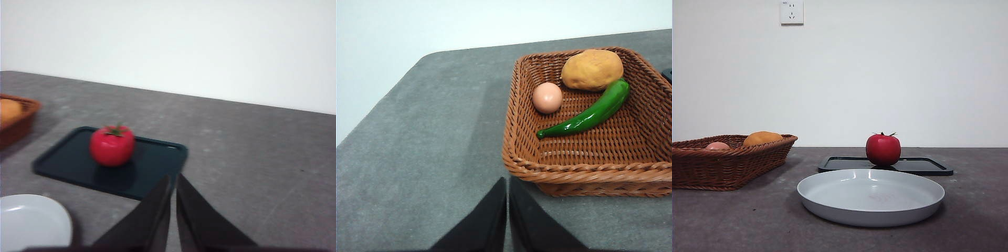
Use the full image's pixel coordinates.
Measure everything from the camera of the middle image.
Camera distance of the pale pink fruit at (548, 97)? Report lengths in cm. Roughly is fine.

Estimated at 33cm.

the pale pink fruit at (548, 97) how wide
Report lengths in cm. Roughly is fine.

About 4cm, judging by the image.

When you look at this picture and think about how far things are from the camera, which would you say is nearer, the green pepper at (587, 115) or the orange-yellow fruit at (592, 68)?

Looks like the green pepper.

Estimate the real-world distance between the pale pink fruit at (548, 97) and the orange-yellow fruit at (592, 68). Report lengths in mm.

They're about 87mm apart.

